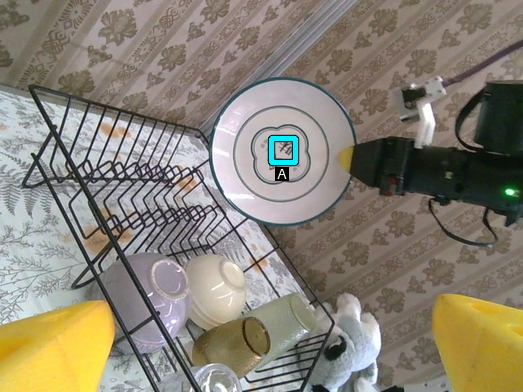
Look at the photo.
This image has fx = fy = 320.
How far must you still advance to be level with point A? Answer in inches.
14.2
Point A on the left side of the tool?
no
